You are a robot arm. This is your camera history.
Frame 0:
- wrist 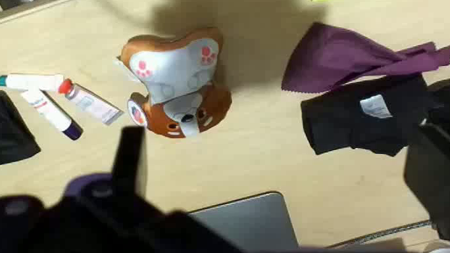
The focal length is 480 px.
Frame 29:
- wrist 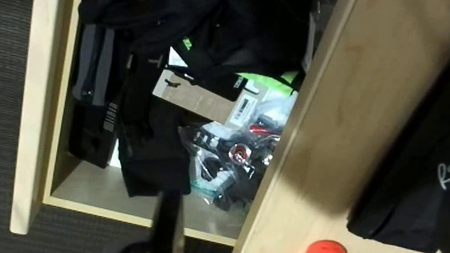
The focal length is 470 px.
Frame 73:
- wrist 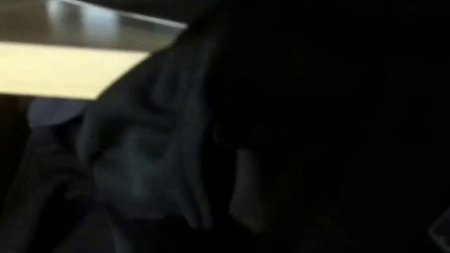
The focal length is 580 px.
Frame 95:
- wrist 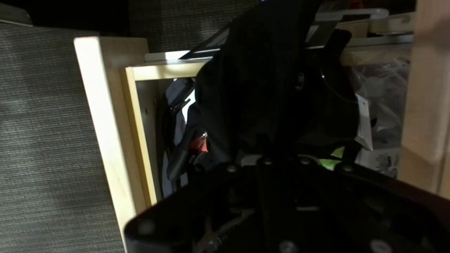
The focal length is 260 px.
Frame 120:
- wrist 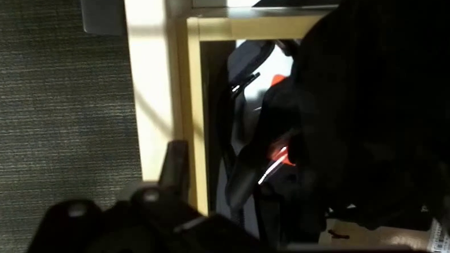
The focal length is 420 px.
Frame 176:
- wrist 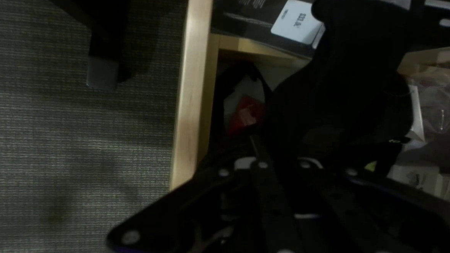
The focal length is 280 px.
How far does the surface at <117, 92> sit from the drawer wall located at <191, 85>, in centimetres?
Estimated: 69.4cm.
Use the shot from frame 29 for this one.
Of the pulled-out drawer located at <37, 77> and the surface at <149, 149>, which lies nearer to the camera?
That's the pulled-out drawer located at <37, 77>.
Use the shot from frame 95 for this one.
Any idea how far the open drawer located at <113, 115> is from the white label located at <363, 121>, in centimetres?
Around 20.9cm.
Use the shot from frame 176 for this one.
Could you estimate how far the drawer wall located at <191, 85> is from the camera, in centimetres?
I'd estimate 22.5cm.
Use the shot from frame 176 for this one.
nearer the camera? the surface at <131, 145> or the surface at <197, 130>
The surface at <197, 130> is closer to the camera.
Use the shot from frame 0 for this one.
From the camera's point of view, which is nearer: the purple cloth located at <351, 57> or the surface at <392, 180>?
The purple cloth located at <351, 57> is in front.
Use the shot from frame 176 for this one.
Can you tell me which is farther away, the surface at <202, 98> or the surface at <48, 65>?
The surface at <48, 65> is more distant.
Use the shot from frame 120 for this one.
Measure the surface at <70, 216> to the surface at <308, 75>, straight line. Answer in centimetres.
About 15.2cm.
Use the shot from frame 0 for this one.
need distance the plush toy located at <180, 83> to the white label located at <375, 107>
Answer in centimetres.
The distance is about 22.0cm.
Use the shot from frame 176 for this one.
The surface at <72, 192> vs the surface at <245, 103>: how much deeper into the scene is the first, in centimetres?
52.1cm farther.
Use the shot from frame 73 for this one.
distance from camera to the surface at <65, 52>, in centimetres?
Roughly 13.7cm from the viewpoint.
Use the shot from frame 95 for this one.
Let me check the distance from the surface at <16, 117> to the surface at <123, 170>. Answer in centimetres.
Roughly 92.9cm in a straight line.
